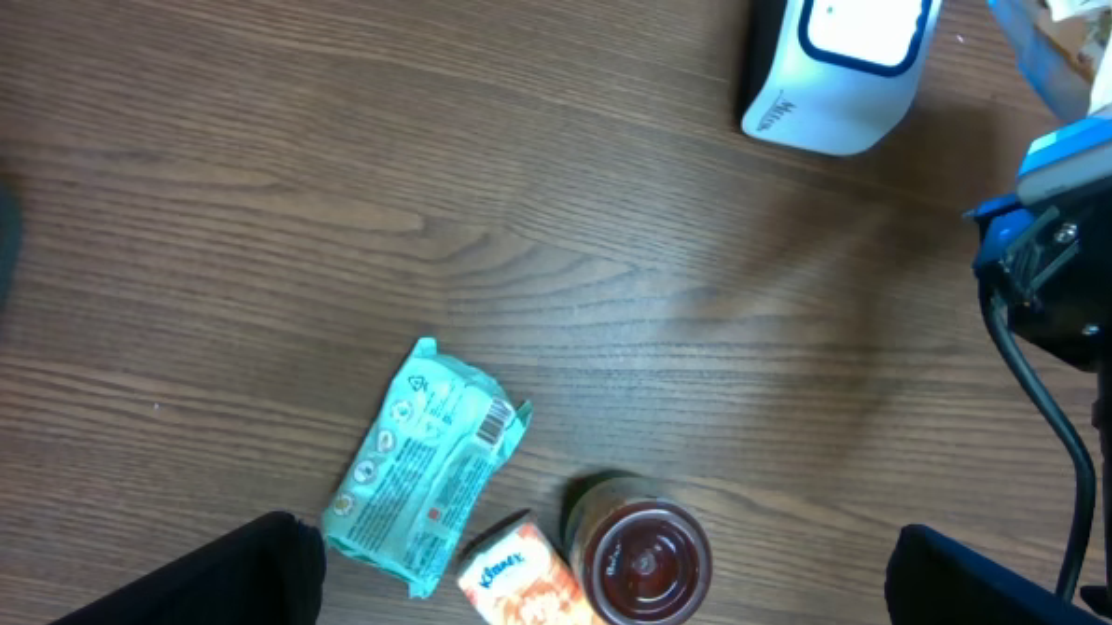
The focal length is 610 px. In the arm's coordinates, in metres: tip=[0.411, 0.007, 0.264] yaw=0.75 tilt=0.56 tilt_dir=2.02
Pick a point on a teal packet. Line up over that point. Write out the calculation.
Teal packet: pixel (450, 426)
Spot straight below the gripper: (514, 429)
Offset right in the picture ≈ -0.035 m
Offset up in the picture ≈ 0.002 m
Picture right, in the arm's axes = (cos(yaw), sin(yaw)) = (cos(0.75), sin(0.75)) = (0.732, 0.682)
Picture up, in the arm's axes = (-sin(yaw), cos(yaw)) = (-0.682, 0.732)
Move = offset right · picture right + offset up · picture up = -0.035 · (0.732, 0.682) + 0.002 · (-0.682, 0.732) = (-0.027, -0.022) m
Target = tip + move = (0.411, 0.007) + (-0.027, -0.022) = (0.384, -0.015) m
Length of the move = √((-0.027)² + (-0.022)²) = 0.035 m
Lined up to begin with (within 0.02 m)? 0.035 ≥ 0.02, so no
